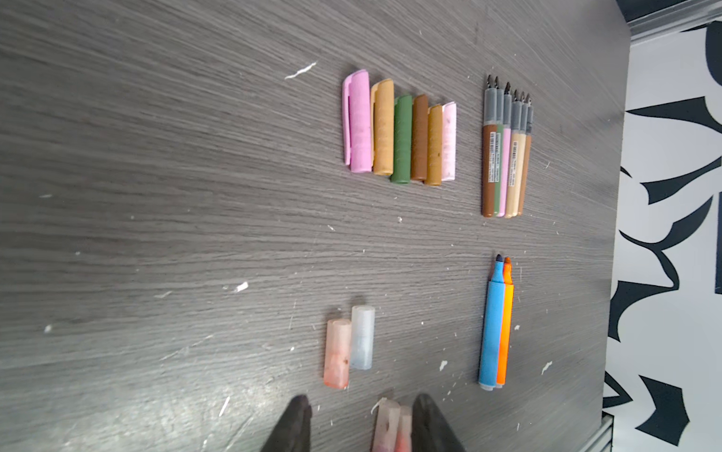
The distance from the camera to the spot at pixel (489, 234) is 12.5 in.
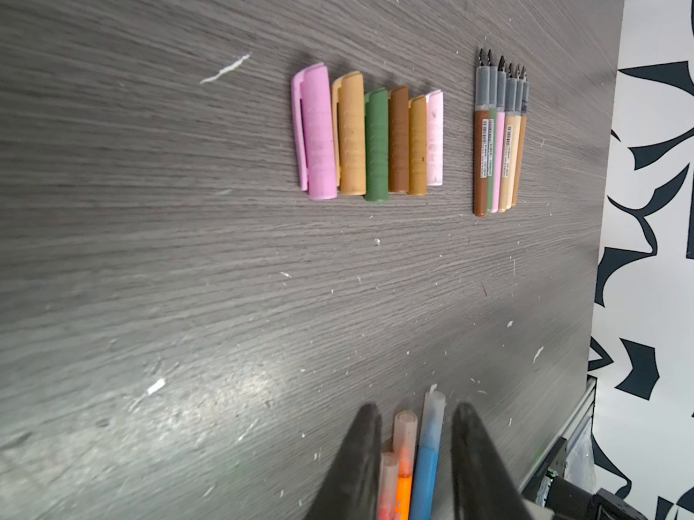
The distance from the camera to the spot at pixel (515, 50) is 11.7 in.
